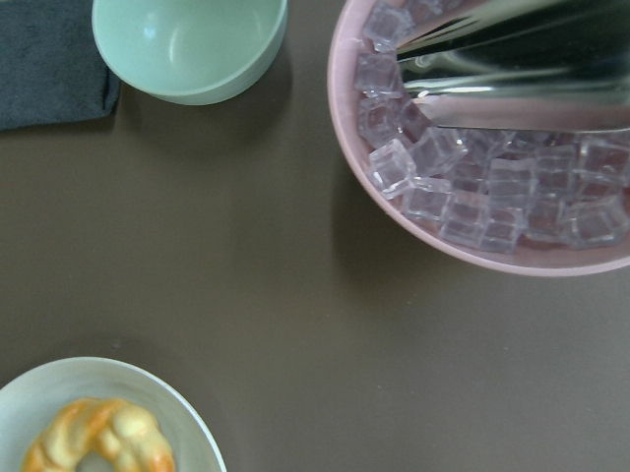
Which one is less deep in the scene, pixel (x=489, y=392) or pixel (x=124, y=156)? pixel (x=489, y=392)
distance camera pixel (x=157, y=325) 13 inches
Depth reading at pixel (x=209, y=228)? 13 inches
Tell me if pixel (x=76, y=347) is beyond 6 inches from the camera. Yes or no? yes
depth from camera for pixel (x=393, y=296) 12 inches
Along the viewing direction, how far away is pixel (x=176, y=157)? 14 inches
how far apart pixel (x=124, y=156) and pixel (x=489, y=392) 12 inches
